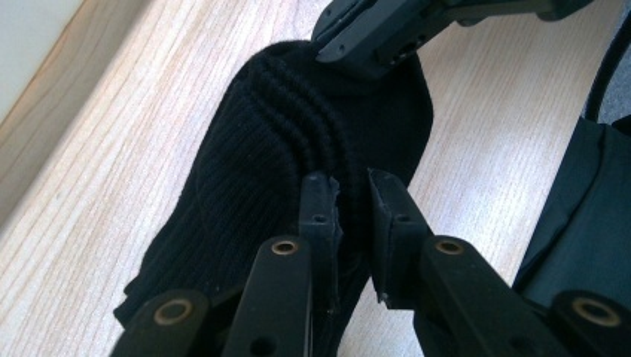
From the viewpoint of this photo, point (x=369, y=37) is 10 cm away.
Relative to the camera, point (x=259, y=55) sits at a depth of 10 cm.
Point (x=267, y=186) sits 9 cm from the camera.
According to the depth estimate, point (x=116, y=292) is 13 cm from the camera.
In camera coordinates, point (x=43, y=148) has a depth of 13 cm.
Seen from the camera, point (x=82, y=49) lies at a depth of 14 cm.
